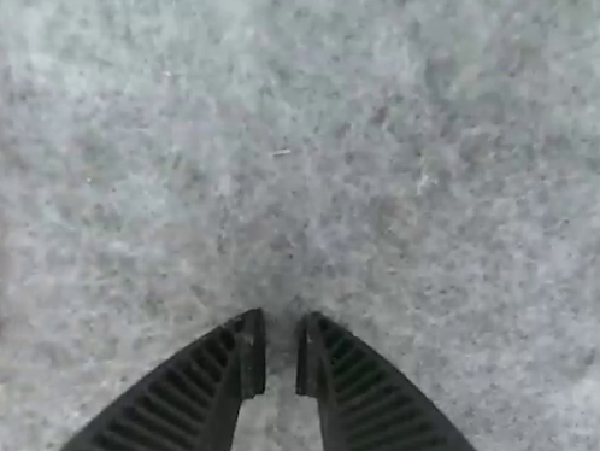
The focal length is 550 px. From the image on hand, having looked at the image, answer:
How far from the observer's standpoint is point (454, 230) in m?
0.12

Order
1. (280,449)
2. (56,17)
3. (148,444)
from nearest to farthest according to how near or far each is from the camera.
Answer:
(148,444)
(56,17)
(280,449)

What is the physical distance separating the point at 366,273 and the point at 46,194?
0.07 meters

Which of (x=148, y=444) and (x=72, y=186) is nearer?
(x=148, y=444)

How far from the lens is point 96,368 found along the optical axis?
0.12 metres

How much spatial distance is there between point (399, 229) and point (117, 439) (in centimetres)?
7.0

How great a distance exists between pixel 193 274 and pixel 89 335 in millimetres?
28

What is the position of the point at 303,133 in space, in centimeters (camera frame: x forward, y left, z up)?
(11.4, -0.1, 1.9)

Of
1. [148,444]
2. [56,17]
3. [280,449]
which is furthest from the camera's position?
[280,449]

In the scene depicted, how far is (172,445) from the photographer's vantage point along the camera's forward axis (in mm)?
84

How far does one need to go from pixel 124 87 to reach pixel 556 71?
0.289ft

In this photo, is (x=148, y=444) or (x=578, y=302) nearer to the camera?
(x=148, y=444)

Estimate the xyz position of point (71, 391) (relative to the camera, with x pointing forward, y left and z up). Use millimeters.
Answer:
(124, 52, -38)

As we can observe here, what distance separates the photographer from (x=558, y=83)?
115mm

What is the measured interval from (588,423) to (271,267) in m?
0.09

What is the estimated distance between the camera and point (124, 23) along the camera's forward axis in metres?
0.11

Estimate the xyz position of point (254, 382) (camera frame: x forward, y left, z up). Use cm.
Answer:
(11.1, 0.9, -3.2)

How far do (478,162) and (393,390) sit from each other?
2.04 inches

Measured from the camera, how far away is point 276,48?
110 millimetres

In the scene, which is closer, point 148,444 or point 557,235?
point 148,444

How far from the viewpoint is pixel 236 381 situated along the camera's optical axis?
105 millimetres

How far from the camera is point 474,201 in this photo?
12.0 centimetres

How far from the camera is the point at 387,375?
10.1 centimetres
